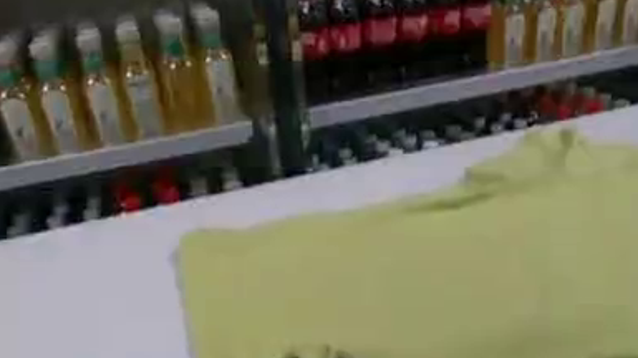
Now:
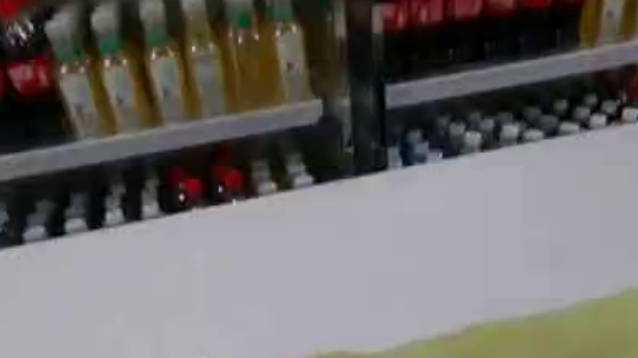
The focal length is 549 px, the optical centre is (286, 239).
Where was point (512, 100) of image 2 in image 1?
[432, 118]
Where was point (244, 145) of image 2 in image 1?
[182, 165]
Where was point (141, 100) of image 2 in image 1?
[79, 123]
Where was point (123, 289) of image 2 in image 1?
[35, 283]
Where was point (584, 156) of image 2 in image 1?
[450, 163]
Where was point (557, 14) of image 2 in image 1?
[465, 41]
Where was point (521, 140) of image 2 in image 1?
hidden
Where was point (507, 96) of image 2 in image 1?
[426, 115]
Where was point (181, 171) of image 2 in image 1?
[121, 190]
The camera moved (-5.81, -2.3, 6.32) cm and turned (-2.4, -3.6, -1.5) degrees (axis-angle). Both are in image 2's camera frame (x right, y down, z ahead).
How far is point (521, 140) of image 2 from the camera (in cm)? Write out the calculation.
In image 1: hidden, so can't triangulate
Depth by eye ≈ 112.5 cm
